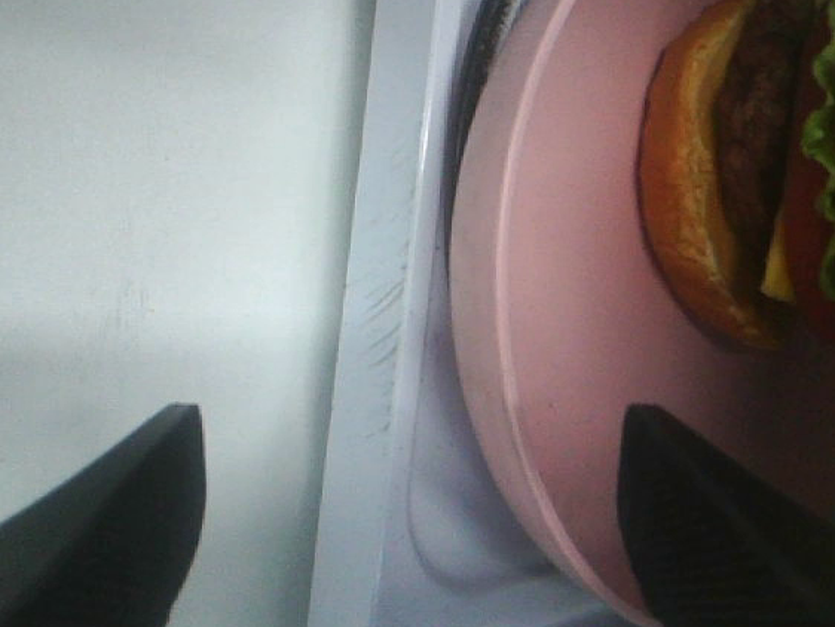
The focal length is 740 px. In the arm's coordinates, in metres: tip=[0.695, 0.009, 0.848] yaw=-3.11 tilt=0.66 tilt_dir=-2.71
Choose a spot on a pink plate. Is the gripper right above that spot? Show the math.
Pink plate: at (572, 332)
Going straight down, the gripper lands at: (195, 340)
Gap right in the picture ≈ 0.091 m
Gap up in the picture ≈ 0.001 m
Picture right, in the arm's axes = (cos(yaw), sin(yaw)) = (cos(-3.11), sin(-3.11)) = (-1.000, -0.032)
Picture up, in the arm's axes = (-sin(yaw), cos(yaw)) = (0.032, -1.000)
Move = gap right × picture right + gap up × picture up = 0.091 × (-1.000, -0.032) + 0.001 × (0.032, -1.000) = (-0.091, -0.004) m
Goal = tip + move = (0.695, 0.009) + (-0.091, -0.004) = (0.604, 0.005) m
Length of the move = √((-0.091)² + (-0.004)²) = 0.091 m
Lined up (within 0.02 m)? 0.091 ≥ 0.02, so no
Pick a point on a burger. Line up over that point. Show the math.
Burger: at (764, 158)
Going straight down, the gripper lands at: (195, 340)
Gap right in the picture ≈ 0.117 m
Gap up in the picture ≈ 0.050 m
Picture right, in the arm's axes = (cos(yaw), sin(yaw)) = (cos(-3.11), sin(-3.11)) = (-1.000, -0.032)
Picture up, in the arm's axes = (-sin(yaw), cos(yaw)) = (0.032, -1.000)
Move = gap right × picture right + gap up × picture up = 0.117 × (-1.000, -0.032) + 0.050 × (0.032, -1.000) = (-0.115, -0.054) m
Goal = tip + move = (0.695, 0.009) + (-0.115, -0.054) = (0.580, -0.045) m
Length of the move = √((-0.115)² + (-0.054)²) = 0.127 m
Lined up to begin with (within 0.02 m)? 0.127 ≥ 0.02, so no
